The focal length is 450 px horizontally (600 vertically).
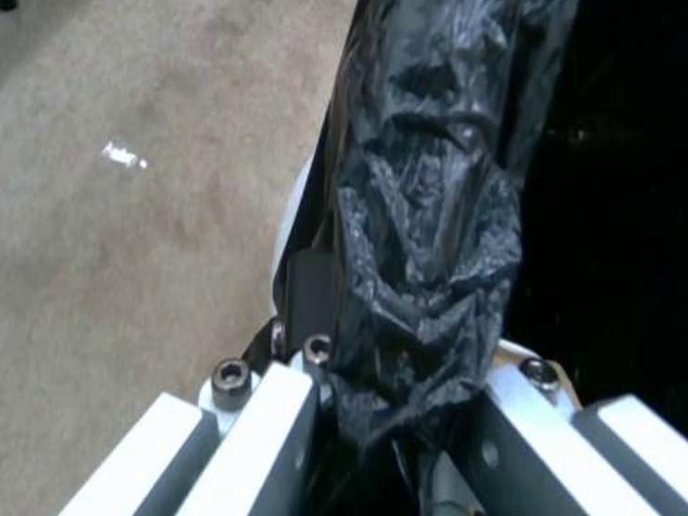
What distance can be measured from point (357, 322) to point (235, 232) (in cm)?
53.2

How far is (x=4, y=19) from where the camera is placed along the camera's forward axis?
1.737 feet

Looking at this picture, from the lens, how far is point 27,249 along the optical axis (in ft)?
1.54

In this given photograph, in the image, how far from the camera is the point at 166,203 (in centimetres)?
56.0

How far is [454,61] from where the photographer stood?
0.09m

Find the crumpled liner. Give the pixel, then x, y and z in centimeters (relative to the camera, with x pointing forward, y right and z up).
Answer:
(423, 216), at (8.4, 1.5, 0.6)

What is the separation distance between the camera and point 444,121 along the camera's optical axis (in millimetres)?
85

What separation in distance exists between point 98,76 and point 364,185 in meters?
0.60

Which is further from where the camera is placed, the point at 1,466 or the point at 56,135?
the point at 56,135

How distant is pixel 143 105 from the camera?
22.96 inches

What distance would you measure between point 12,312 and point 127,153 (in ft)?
0.64

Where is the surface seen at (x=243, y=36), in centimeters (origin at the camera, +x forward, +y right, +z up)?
(69.7, -16.1, 26.5)

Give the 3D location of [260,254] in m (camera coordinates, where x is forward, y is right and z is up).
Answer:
(0.606, -0.114, 0.004)

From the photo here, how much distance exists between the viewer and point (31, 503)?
0.41 metres

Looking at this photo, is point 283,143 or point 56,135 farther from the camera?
point 283,143

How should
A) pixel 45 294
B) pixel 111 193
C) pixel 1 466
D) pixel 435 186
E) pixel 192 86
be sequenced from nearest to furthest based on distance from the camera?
pixel 435 186 → pixel 1 466 → pixel 45 294 → pixel 111 193 → pixel 192 86

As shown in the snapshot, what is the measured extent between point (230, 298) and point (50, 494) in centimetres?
24.5

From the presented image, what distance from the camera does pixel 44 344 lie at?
0.45m
